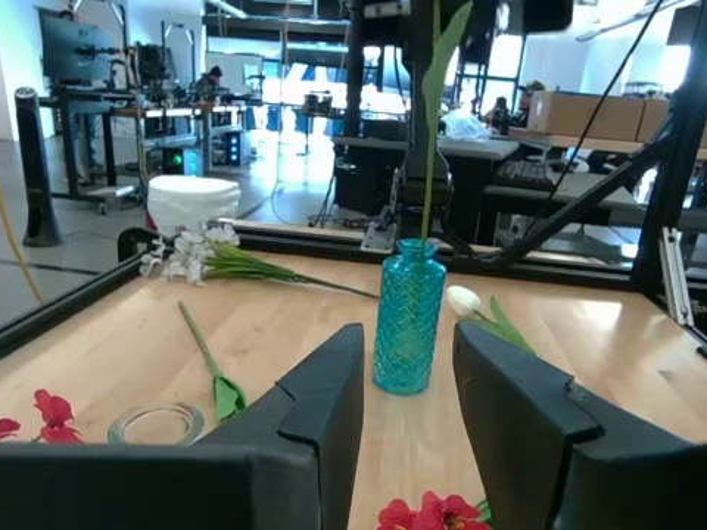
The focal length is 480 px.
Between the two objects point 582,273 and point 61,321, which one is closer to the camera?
point 61,321

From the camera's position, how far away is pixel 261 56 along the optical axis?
14.038 ft

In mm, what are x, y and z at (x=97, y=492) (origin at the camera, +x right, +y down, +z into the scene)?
(-19, 17, 36)

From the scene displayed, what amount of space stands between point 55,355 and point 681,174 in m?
0.813

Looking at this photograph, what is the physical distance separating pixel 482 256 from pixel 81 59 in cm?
444.0

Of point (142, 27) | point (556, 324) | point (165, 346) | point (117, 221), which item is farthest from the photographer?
point (142, 27)

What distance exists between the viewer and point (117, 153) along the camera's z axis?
4539 millimetres

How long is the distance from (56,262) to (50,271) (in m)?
0.136

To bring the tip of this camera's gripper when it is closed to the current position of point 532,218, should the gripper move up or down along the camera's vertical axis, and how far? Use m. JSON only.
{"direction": "up", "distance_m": 0.149}

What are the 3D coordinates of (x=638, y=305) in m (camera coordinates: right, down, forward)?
(0.418, 0.059, 0.685)

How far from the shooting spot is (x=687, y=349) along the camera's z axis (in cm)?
56.0

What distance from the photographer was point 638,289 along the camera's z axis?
2.435ft

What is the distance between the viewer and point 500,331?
53.5 centimetres

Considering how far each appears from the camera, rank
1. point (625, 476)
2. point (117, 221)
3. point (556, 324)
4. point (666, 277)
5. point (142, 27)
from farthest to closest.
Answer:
1. point (142, 27)
2. point (117, 221)
3. point (666, 277)
4. point (556, 324)
5. point (625, 476)

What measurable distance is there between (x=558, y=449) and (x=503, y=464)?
21mm

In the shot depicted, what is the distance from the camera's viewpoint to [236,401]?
0.375m

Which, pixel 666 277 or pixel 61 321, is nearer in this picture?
pixel 61 321

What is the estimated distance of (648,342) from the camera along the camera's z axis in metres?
0.574

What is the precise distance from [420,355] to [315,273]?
12.32 inches

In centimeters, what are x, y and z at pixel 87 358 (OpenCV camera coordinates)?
(-23.9, 8.4, 43.2)

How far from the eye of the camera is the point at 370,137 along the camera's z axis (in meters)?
1.399

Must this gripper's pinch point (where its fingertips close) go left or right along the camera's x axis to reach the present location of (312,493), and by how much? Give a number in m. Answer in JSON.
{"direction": "left", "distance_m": 0.018}

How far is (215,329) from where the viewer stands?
504 millimetres

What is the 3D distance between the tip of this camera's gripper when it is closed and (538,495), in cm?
4.6

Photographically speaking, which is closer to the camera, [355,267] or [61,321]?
[61,321]

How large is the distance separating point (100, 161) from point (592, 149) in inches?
162.35

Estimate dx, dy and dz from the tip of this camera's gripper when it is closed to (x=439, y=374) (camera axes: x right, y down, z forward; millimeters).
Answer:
(69, 83, 338)
